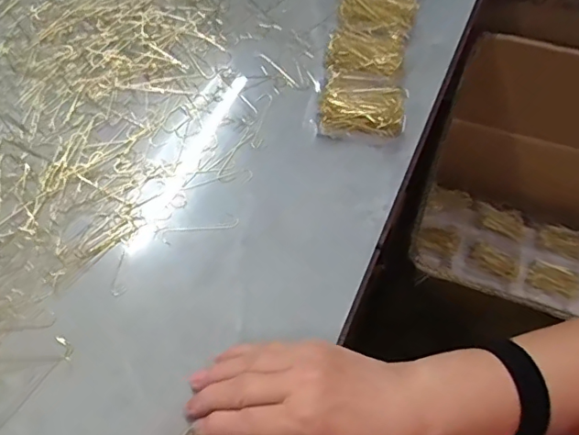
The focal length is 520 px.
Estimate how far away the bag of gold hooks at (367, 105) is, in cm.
45.4
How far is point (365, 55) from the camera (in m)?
0.476
